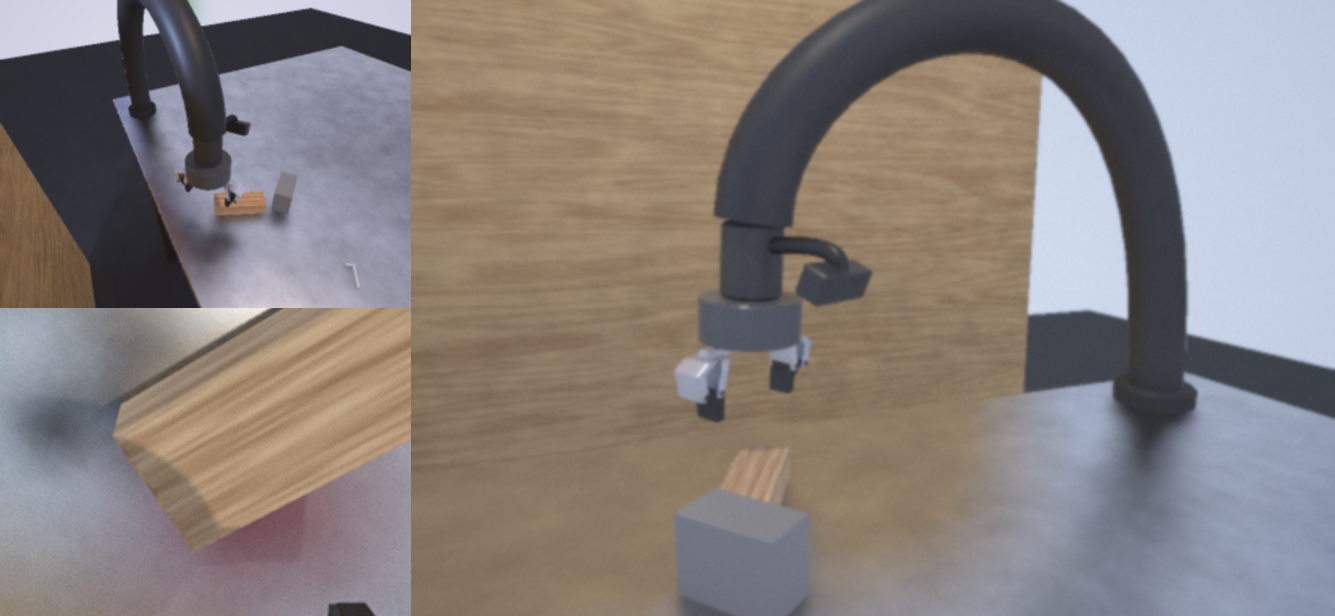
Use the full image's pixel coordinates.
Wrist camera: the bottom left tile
the block located at (350, 374) depth estimate ... 13.3 cm.
pixel (227, 455) distance from lens ... 14.0 cm.
depth at pixel (59, 547) ... 17.9 cm.
depth separation pixel (374, 364) to pixel (31, 463) ... 3.5 cm.
